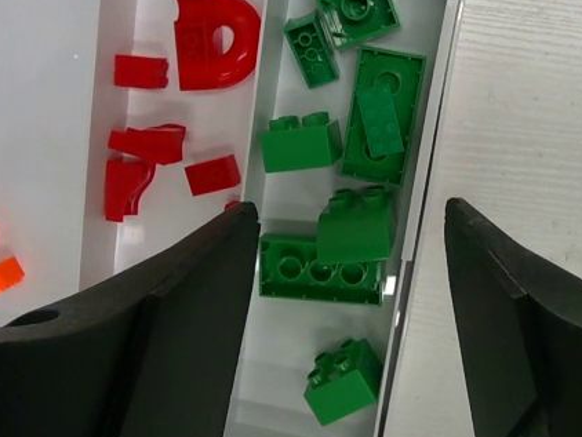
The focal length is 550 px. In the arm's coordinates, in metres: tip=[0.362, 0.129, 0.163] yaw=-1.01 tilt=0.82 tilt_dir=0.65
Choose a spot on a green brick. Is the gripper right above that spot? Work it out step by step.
Green brick: pixel (309, 145)
Going straight down, the gripper lands at: (381, 167)
Offset right in the picture ~ -0.031 m
Offset up in the picture ~ 0.012 m
Picture right, in the arm's axes = (cos(yaw), sin(yaw)) = (cos(-1.01), sin(-1.01)) = (0.532, -0.847)
Picture up, in the arm's axes = (-sin(yaw), cos(yaw)) = (0.847, 0.532)
Move = offset right * picture right + offset up * picture up = -0.031 * (0.532, -0.847) + 0.012 * (0.847, 0.532) = (-0.006, 0.033) m
Goal = tip + move = (0.362, 0.129) + (-0.006, 0.033) = (0.356, 0.162) m
Distance to move = sqrt((-0.006)**2 + 0.033**2) = 0.034 m
Lined up (within 0.02 m)? 0.034 >= 0.02, so no
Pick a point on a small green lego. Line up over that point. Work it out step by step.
Small green lego: pixel (356, 224)
Going straight down, the gripper lands at: (381, 167)
Offset right in the picture ~ -0.009 m
Offset up in the picture ~ -0.022 m
Picture right, in the arm's axes = (cos(yaw), sin(yaw)) = (cos(-1.01), sin(-1.01)) = (0.532, -0.847)
Picture up, in the arm's axes = (-sin(yaw), cos(yaw)) = (0.847, 0.532)
Move = offset right * picture right + offset up * picture up = -0.009 * (0.532, -0.847) + (-0.022) * (0.847, 0.532) = (-0.023, -0.004) m
Goal = tip + move = (0.362, 0.129) + (-0.023, -0.004) = (0.339, 0.125) m
Distance to move = sqrt((-0.023)**2 + (-0.004)**2) = 0.023 m
Lined up before moving (within 0.02 m)? 0.023 >= 0.02, so no
